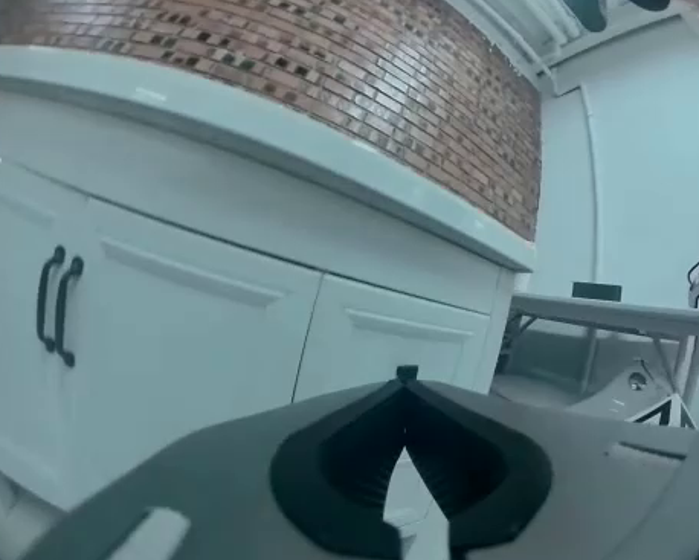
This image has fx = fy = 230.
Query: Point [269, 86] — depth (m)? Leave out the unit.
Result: 0.623
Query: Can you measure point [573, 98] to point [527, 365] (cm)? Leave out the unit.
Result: 184.4
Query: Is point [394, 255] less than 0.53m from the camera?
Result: yes
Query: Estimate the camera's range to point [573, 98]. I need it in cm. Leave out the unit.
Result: 84.0
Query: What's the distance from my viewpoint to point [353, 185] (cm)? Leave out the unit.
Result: 23.3
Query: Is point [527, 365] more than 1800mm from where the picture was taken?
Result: no
